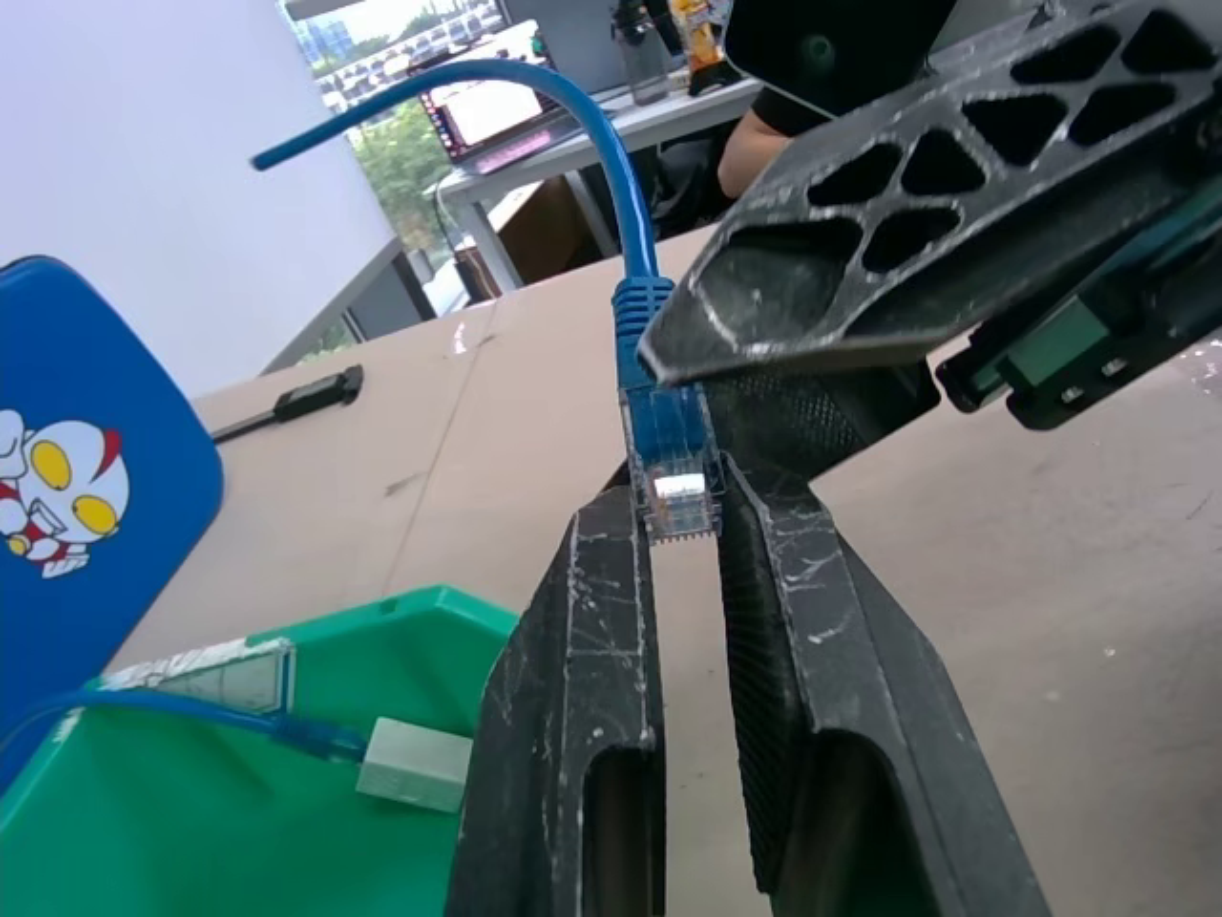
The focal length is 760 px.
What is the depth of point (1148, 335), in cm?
8.9
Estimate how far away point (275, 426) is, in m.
0.597
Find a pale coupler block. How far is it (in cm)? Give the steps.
Pixel: (411, 763)
Endpoints: (406, 802), (424, 728)
Size in the image = √((424 − 406)² + (802 − 728)²) = 76 px
True size ≈ 2.5 cm
Distance = focal length × true size ÷ size in the image = 760 × 2.5 ÷ 76 = 25.0 cm
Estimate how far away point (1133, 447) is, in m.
0.266
